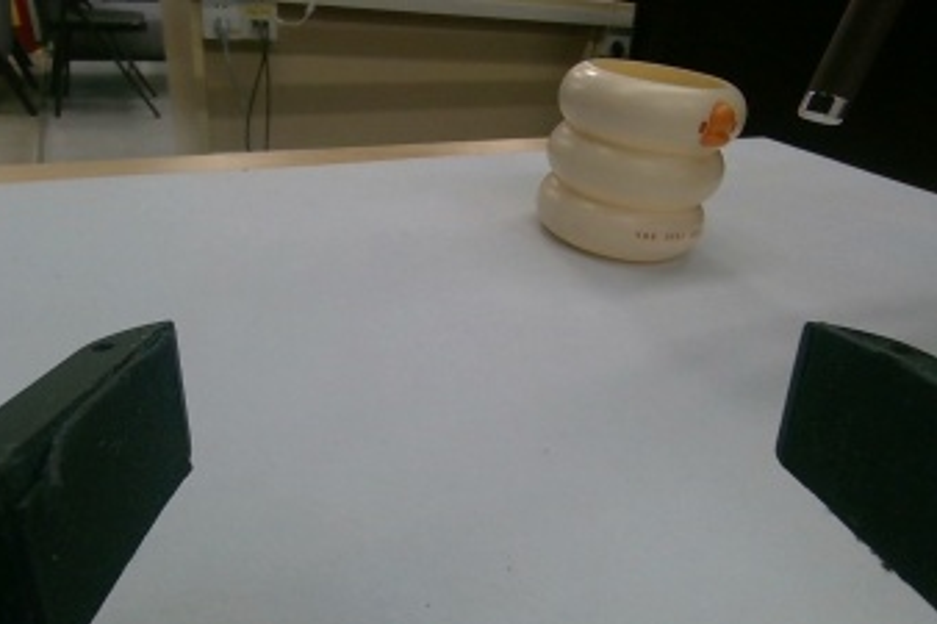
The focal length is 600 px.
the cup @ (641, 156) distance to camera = 32.3cm
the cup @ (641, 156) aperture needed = 9.7cm
